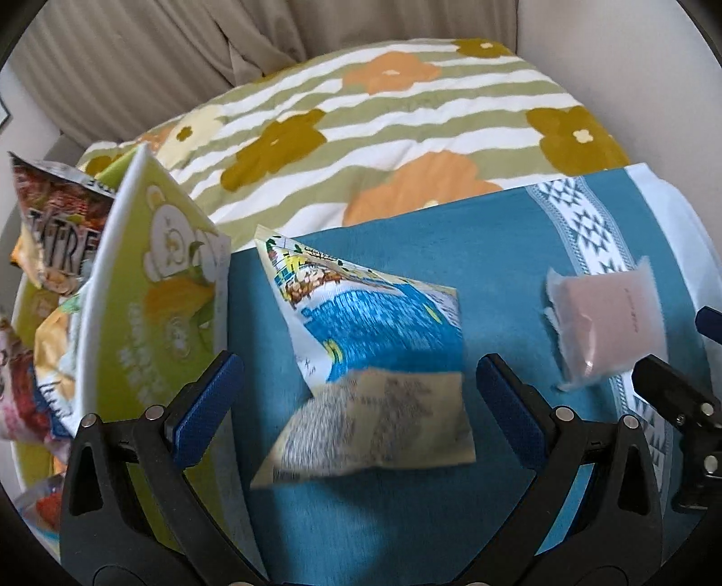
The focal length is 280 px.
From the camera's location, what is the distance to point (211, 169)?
59.9cm

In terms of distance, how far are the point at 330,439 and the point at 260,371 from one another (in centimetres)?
10.8

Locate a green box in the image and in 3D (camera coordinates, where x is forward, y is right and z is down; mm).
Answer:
(153, 293), at (111, -104, 9)

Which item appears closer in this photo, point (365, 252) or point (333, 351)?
point (333, 351)

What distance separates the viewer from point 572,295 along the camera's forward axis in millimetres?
127

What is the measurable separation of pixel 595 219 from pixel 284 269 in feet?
0.781

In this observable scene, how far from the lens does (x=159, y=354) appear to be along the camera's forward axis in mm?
105

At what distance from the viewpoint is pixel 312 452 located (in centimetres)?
8.0

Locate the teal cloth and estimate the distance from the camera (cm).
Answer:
[451,261], 18.0 cm

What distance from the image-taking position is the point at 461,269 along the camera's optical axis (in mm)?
176

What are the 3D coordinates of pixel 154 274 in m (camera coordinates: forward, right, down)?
(0.114, -0.106, -0.001)

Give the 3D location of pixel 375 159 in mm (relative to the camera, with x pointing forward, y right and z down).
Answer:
(478, 27, -213)

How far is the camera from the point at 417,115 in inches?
20.97

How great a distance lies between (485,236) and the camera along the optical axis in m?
0.184

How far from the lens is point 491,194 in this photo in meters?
0.204

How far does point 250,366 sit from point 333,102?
65.8 centimetres

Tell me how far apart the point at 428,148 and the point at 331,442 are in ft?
1.686

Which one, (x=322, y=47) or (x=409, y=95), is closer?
(x=409, y=95)

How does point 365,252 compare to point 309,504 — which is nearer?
point 309,504
